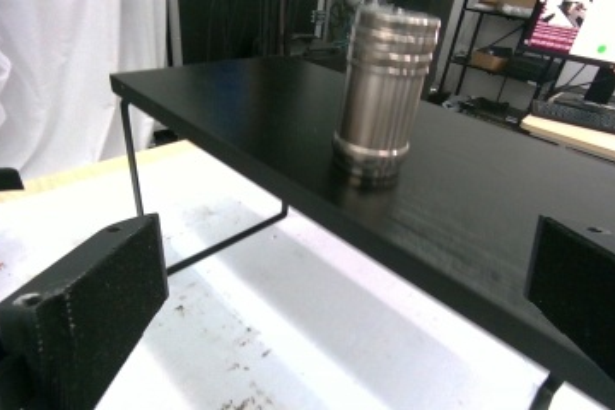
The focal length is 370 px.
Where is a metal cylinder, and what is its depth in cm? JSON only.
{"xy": [395, 33], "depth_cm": 15.9}
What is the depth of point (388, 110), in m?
0.178
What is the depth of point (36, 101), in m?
1.480
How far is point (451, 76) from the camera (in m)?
3.151
